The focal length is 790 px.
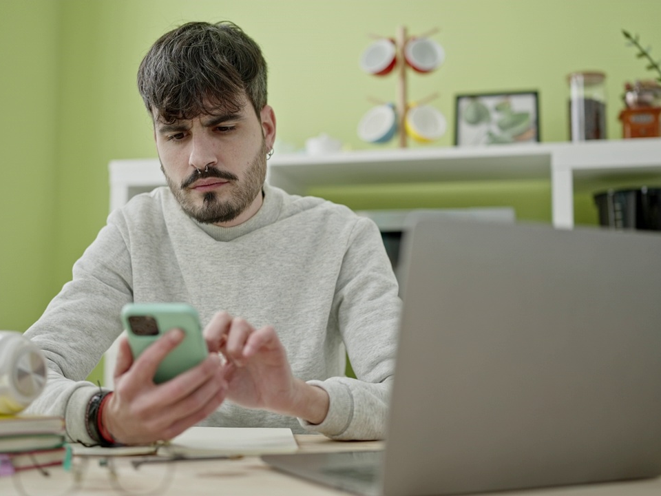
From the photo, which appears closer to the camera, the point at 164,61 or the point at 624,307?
the point at 624,307

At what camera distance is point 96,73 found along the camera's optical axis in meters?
3.00

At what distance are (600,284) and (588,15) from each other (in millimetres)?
2297

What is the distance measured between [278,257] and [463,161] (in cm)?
105

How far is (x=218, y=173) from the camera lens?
1.43 m

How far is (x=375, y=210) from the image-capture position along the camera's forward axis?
9.00 feet

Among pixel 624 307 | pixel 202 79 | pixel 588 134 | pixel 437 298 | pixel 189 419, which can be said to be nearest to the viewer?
pixel 437 298

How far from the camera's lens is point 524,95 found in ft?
8.26

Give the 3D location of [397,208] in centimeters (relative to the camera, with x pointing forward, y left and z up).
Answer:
(272, -23, 14)

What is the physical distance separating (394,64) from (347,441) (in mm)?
1756

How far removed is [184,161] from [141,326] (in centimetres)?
76

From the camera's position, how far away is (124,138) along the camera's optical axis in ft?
9.66

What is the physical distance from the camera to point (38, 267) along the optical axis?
2871 millimetres

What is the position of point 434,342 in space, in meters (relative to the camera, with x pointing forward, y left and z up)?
(0.55, -0.07, -0.07)

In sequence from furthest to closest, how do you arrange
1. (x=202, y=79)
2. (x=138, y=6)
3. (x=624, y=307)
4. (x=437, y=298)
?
(x=138, y=6) → (x=202, y=79) → (x=624, y=307) → (x=437, y=298)

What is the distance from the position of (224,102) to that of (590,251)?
91 centimetres

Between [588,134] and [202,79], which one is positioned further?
[588,134]

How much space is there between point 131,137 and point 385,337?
1935 mm

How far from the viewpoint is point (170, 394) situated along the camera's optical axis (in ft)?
2.43

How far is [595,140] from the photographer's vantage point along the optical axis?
7.74ft

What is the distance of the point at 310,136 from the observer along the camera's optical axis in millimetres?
2808

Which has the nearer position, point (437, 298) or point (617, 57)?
point (437, 298)

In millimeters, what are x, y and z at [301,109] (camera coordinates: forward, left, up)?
(2836, 102, 493)
